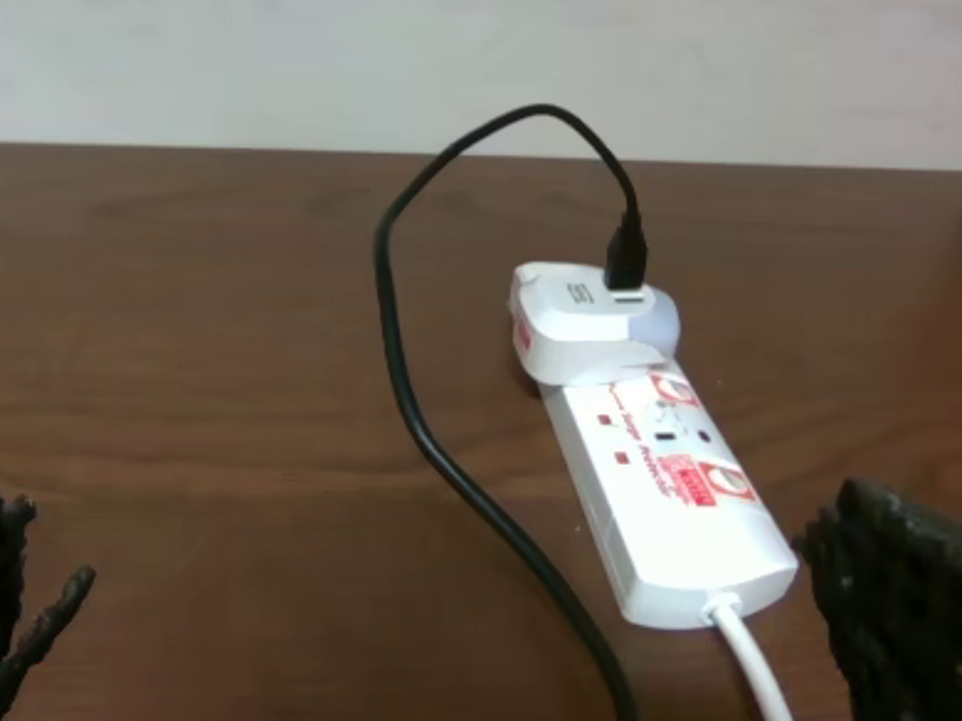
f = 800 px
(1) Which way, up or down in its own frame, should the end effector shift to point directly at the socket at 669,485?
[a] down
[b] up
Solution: a
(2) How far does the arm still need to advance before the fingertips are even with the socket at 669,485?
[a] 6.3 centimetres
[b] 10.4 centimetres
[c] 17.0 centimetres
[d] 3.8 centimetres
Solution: c
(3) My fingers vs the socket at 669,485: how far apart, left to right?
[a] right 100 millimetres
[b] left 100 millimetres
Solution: a
